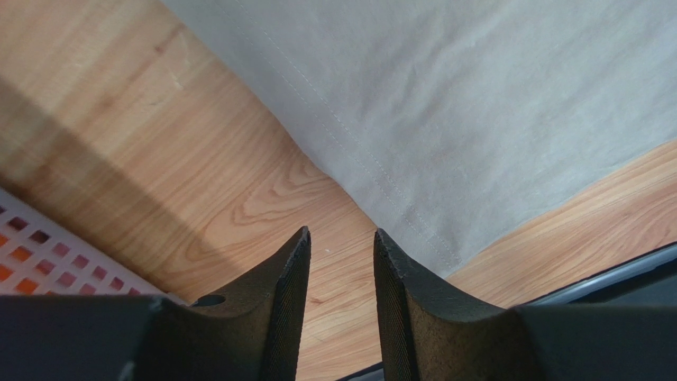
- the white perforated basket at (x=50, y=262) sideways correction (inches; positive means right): -5.4
